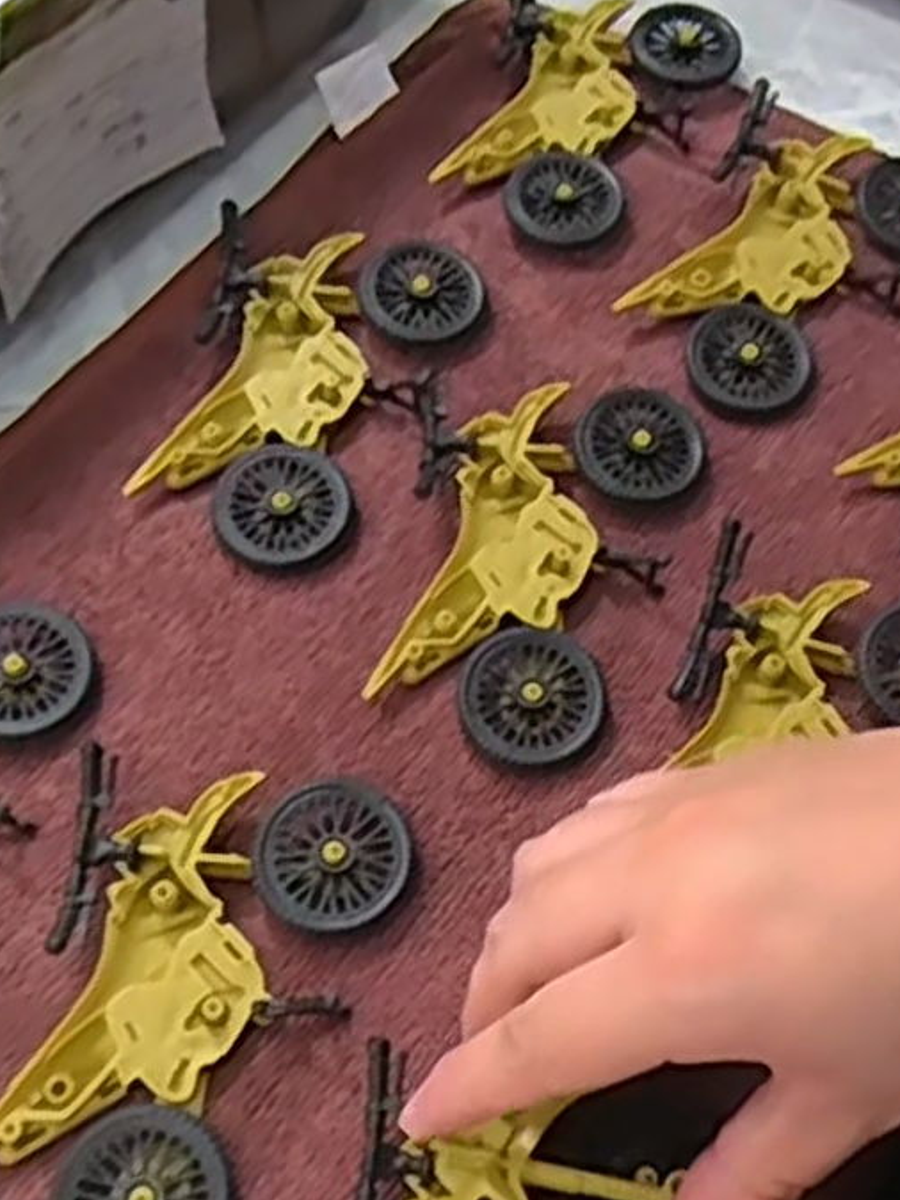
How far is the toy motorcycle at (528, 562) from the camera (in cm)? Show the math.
Edges: (362, 691), (658, 561)
Actual size ~ 8.7 cm
Size in the image = sqrt((658 - 362)**2 + (691 - 561)**2) = 323 px
Focal length ~ 1330 px
Depth = focal length * actual size / size in the image = 1330 * 8.7 / 323 = 35.8 cm
